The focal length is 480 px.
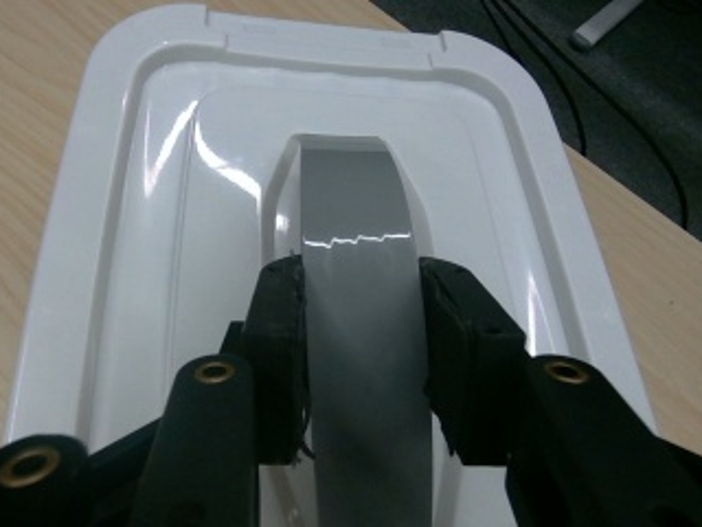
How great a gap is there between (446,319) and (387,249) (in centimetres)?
2.4

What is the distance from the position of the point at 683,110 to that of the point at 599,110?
26.8cm

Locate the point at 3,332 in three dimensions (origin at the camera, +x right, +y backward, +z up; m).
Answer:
(-0.176, -0.229, -0.035)

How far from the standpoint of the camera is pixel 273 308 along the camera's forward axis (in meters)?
0.081

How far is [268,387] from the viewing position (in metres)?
0.075

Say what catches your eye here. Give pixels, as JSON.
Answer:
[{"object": "white lid", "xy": [119, 273]}]

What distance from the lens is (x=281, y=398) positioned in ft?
0.246

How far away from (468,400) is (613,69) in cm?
163.8

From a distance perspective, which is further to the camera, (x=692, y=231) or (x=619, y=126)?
(x=619, y=126)

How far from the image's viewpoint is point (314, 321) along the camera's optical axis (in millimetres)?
95

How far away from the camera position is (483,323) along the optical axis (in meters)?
0.079

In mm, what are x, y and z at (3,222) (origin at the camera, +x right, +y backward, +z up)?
(-193, -250, 23)

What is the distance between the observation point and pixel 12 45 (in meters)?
0.297

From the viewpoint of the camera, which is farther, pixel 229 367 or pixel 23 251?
pixel 23 251

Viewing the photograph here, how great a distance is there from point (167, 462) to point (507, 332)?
5.3cm

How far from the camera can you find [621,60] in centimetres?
144.5

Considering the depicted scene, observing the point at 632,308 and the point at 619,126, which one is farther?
the point at 619,126

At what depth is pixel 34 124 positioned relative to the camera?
0.911 ft
